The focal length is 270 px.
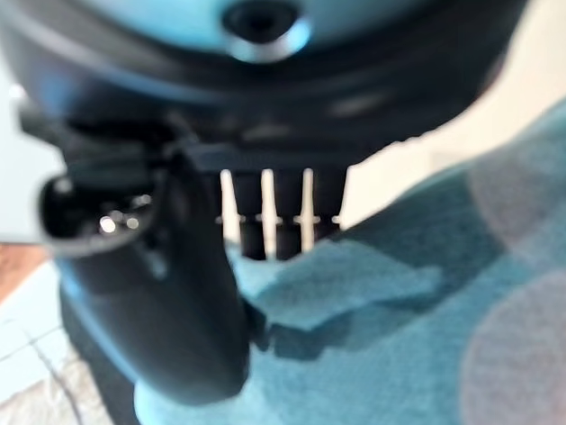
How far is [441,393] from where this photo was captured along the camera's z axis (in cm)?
7.9

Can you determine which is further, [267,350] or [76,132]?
[267,350]

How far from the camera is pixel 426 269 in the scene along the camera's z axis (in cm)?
9.4

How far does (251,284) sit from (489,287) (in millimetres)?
88

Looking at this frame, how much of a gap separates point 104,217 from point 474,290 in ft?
0.359

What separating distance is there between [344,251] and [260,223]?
0.059 meters

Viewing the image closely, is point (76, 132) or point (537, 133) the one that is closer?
point (76, 132)

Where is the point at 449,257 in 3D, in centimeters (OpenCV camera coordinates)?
(5.8, 1.6, 9.5)

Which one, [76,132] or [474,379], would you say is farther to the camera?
[474,379]

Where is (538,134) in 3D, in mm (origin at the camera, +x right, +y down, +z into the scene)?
(100, -30, 106)

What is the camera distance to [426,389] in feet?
0.266

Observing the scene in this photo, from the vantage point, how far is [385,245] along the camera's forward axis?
0.340ft

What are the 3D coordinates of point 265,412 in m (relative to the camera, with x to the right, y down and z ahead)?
(-0.006, 0.070, 0.093)

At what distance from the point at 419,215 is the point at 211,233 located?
0.263 ft

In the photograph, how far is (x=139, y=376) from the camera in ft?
0.235

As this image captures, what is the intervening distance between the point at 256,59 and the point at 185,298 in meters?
0.051

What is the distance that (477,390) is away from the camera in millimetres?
77

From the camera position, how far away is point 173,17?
1.56 inches

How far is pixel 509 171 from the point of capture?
0.101 m

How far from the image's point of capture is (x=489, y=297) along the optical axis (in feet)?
0.284

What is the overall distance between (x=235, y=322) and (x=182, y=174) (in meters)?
0.045
